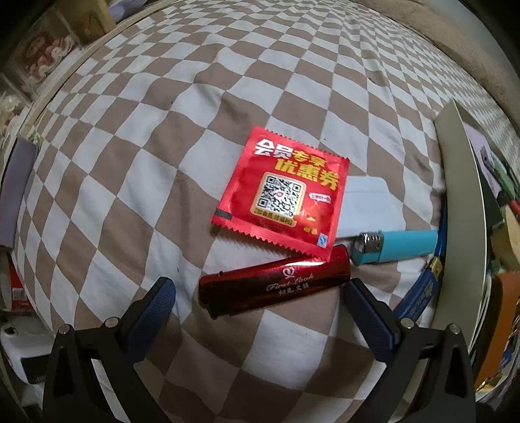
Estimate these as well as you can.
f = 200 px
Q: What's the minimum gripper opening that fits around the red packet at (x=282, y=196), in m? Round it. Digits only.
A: 0.06
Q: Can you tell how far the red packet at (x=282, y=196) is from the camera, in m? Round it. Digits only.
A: 0.10
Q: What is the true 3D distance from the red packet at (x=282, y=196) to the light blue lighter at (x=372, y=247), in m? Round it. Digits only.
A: 0.06
